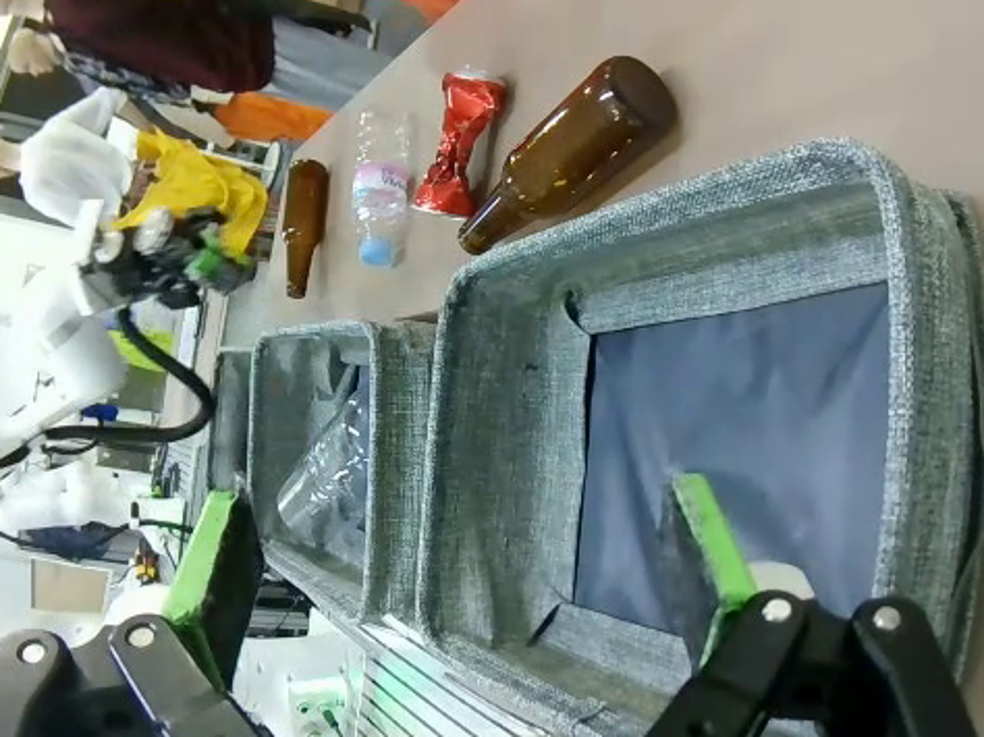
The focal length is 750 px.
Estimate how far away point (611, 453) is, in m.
0.405
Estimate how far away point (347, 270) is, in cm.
88.2
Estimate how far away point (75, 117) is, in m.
2.331
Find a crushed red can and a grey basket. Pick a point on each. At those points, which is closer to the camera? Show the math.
Crushed red can: pixel (474, 96), depth ~ 58.8 cm
Grey basket: pixel (291, 360), depth ~ 75.8 cm
Depths: 58.8 < 75.8
Answer: crushed red can
